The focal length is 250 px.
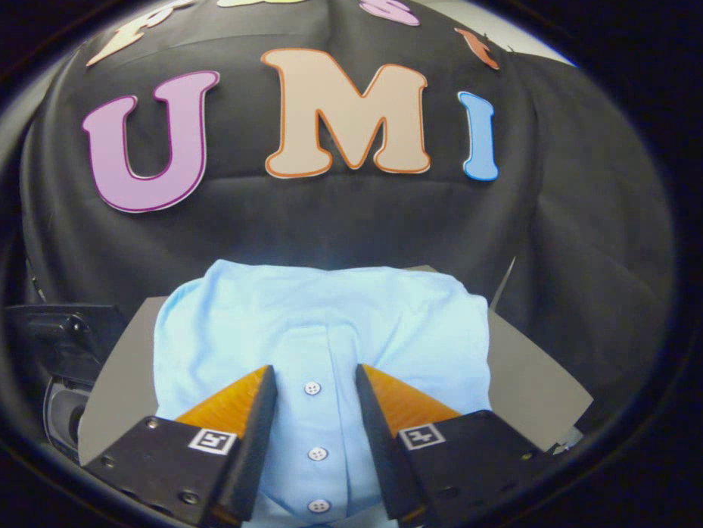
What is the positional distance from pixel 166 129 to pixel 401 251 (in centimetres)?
55.8

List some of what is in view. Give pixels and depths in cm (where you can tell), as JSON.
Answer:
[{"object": "black cloth wall", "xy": [313, 216], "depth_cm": 44.0}, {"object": "grey board", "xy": [533, 376]}, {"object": "light blue shirt", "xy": [321, 331]}]

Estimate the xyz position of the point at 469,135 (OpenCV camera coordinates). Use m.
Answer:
(0.302, -0.361, 0.483)

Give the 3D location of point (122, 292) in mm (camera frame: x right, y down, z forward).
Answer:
(-492, 66, 366)

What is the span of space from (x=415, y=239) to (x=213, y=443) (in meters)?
0.551

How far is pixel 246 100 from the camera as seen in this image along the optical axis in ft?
0.963

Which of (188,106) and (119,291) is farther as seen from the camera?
(119,291)

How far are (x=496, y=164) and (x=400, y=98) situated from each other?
35.7 centimetres

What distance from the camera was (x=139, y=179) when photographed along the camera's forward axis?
298 mm

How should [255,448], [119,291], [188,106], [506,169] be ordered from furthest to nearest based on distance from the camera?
[506,169] → [119,291] → [188,106] → [255,448]

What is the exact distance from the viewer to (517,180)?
1.980 ft

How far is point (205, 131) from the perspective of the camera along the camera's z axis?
0.986 ft

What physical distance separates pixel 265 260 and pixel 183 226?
17.7cm

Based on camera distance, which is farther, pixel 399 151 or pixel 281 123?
pixel 399 151

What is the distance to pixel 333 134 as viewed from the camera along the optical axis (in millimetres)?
367

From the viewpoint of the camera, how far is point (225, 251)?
41.5 cm

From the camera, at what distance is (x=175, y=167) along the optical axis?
1.031 feet

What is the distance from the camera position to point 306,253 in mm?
470
